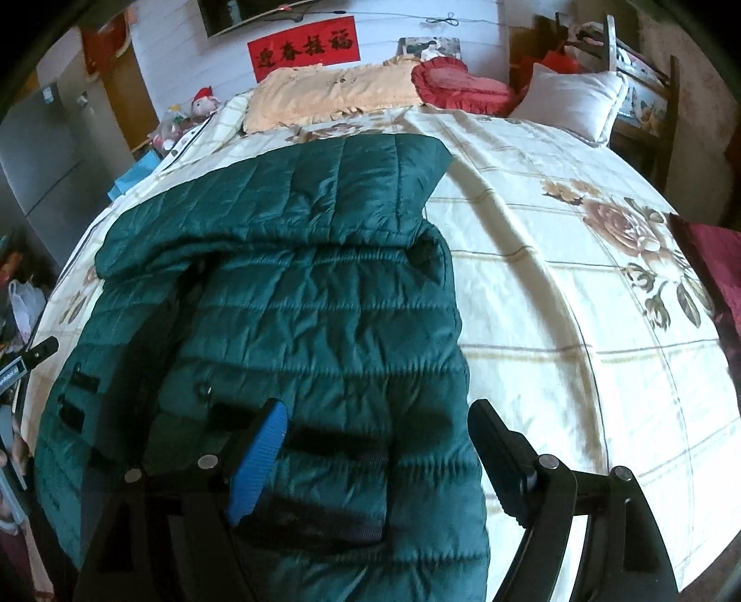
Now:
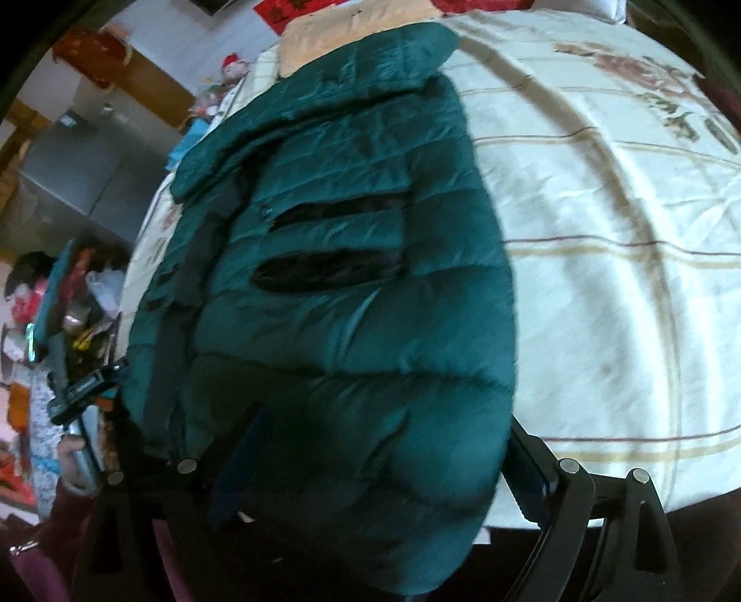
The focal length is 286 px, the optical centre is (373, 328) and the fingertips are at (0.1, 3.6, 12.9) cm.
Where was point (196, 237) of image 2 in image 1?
[121, 364]
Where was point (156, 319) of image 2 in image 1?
[77, 460]
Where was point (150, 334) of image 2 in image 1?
[71, 471]
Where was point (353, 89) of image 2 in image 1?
[330, 229]
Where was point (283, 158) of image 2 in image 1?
[228, 295]
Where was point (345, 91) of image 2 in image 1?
[319, 228]
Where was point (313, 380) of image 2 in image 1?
out of view
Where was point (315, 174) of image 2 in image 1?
[271, 359]
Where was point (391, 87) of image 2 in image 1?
[376, 239]
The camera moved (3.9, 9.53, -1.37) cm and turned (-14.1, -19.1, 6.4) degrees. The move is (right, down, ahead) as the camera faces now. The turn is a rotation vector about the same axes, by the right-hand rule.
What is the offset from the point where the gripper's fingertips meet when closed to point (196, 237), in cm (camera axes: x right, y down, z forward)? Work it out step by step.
Match in image 1: (121, 364)
Lens distortion: too large to triangulate
Depth ≈ 24.5 cm
Right of the camera ≈ -18.4 cm
Down from the camera ≈ -9.5 cm
Offset = (right, down, depth) - fingertips = (-18.4, -9.5, 24.5) - (0.1, 3.6, 12.9) = (-18.5, -13.1, 11.6) cm
Between the fingers? no
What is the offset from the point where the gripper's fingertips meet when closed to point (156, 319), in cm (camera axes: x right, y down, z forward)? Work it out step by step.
Match in image 1: (77, 460)
Lens distortion: too large to triangulate
Depth ≈ 21.9 cm
Right of the camera ≈ -21.0 cm
Down from the camera ≈ -0.8 cm
Offset = (right, down, depth) - fingertips = (-21.0, -0.8, 21.9) - (0.1, 3.6, 12.9) = (-21.1, -4.4, 9.0) cm
Between the fingers? no
